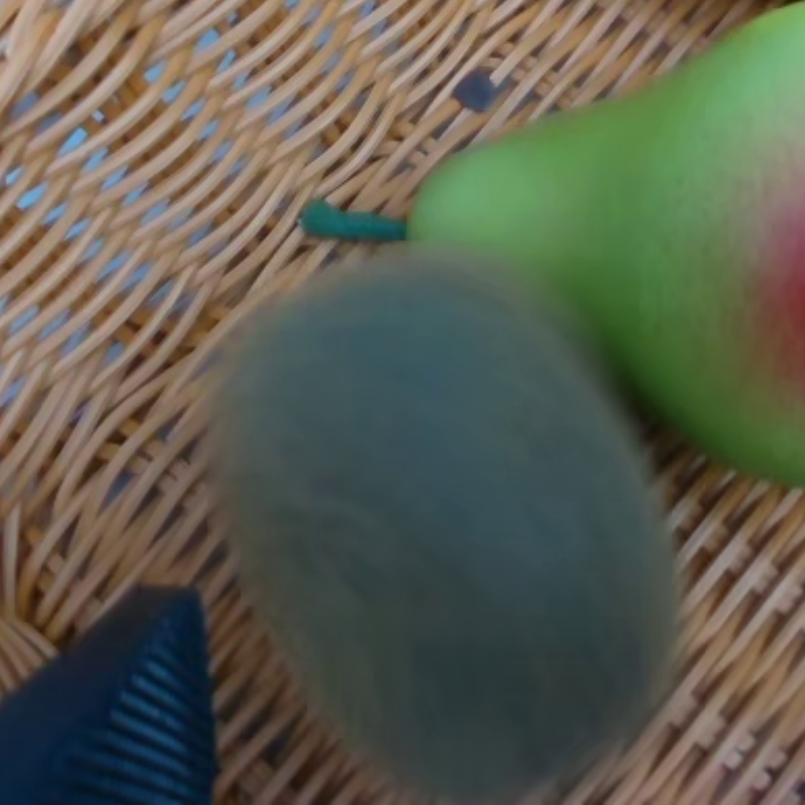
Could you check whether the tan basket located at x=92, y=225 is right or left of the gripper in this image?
left

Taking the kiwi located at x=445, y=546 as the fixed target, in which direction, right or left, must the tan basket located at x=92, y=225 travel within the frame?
right

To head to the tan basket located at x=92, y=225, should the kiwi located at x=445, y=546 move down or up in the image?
up

